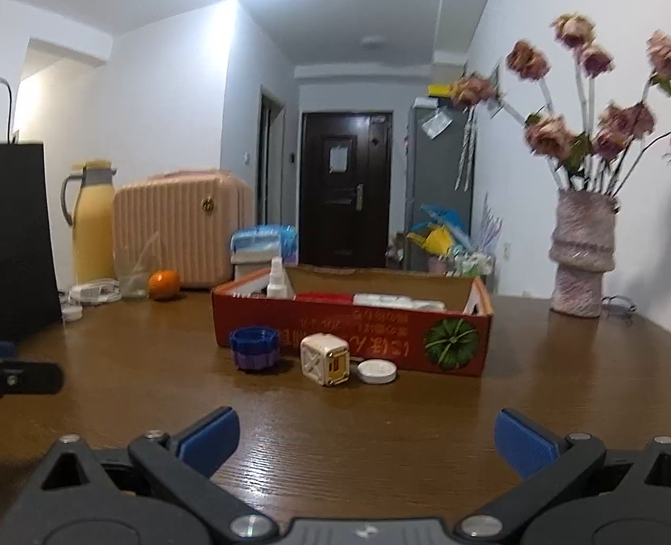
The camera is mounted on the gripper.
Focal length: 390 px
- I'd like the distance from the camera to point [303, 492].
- 226 millimeters
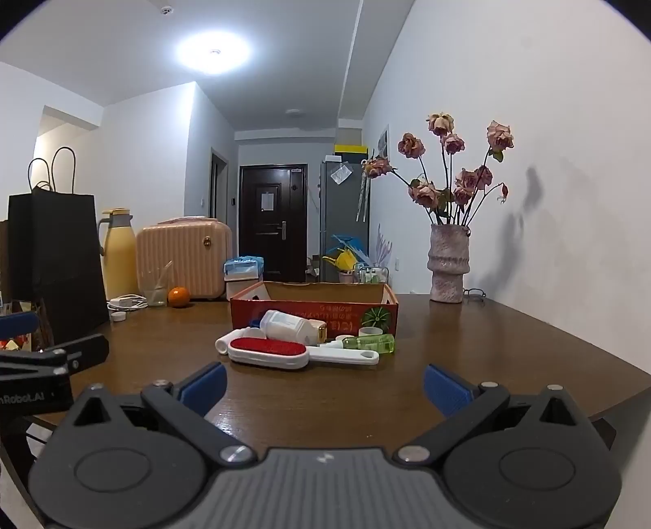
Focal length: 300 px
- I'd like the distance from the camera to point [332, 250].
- 3330 millimeters
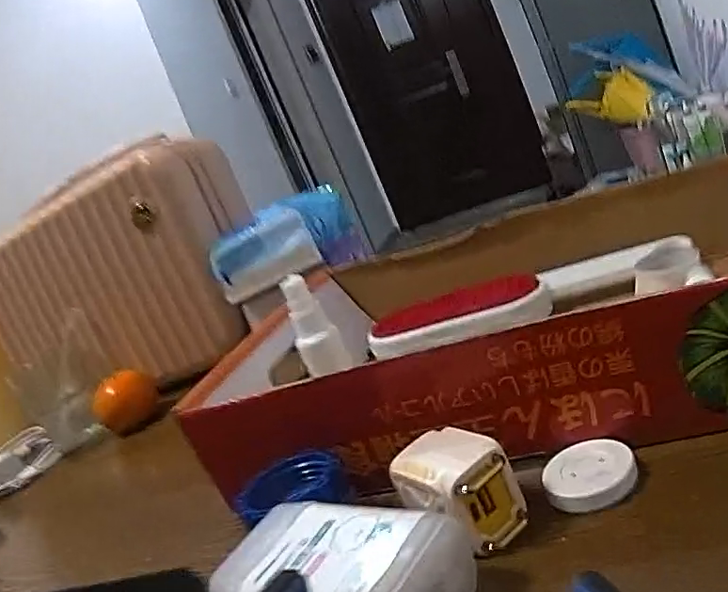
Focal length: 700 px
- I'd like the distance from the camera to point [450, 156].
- 4914 millimeters
